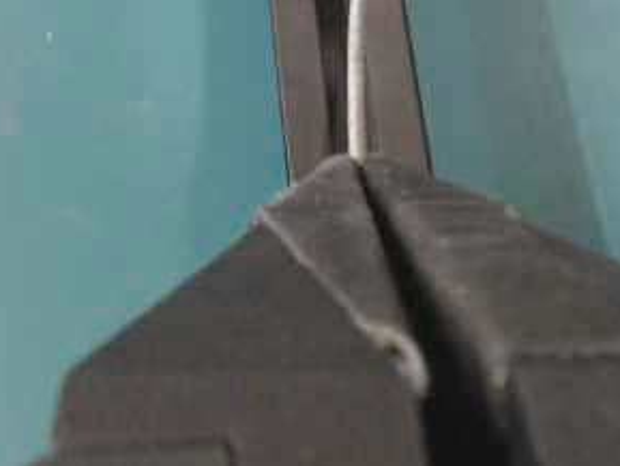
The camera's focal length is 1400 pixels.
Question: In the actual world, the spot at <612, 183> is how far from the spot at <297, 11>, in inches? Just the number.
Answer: 2.4

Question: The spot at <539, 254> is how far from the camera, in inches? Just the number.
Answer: 4.4

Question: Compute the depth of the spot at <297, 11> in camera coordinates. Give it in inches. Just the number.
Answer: 8.0

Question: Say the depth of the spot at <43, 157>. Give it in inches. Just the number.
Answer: 9.4

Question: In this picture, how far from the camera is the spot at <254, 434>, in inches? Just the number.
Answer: 3.2

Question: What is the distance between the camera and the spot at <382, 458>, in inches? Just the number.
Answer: 3.1

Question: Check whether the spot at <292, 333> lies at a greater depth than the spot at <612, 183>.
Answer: no

